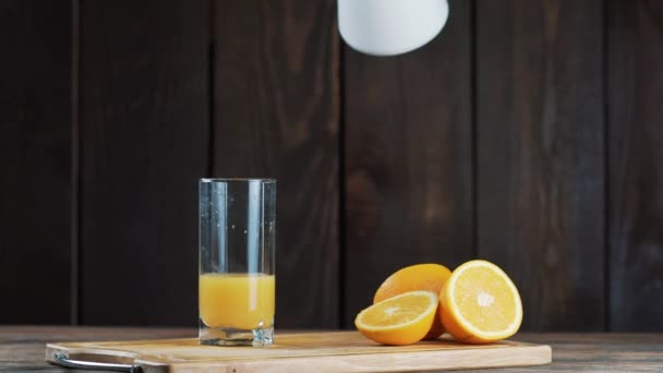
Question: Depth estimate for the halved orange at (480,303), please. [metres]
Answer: 1.458

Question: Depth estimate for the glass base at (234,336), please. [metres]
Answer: 1.441

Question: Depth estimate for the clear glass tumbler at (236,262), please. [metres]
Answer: 1.446

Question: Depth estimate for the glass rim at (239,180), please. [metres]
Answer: 1.442

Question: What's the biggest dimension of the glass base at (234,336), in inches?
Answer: 2.5

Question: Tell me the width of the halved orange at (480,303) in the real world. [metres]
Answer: 0.074

